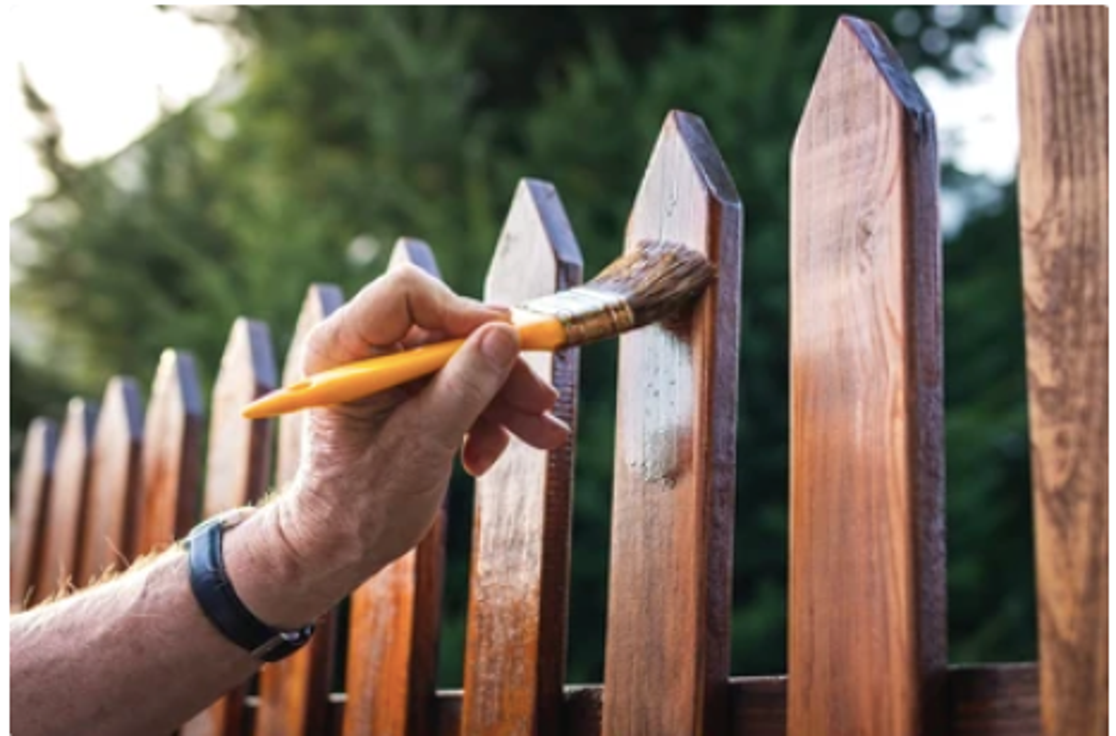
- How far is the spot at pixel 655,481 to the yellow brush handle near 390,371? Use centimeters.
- I get 15.8 centimeters.
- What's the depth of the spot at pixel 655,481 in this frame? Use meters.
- 1.001 meters.
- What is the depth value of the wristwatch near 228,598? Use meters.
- The wristwatch near 228,598 sits about 1.038 meters away.
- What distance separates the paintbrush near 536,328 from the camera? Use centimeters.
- Its depth is about 92.3 centimeters.
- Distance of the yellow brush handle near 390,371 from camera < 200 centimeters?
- Yes
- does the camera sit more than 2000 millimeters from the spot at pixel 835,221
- No
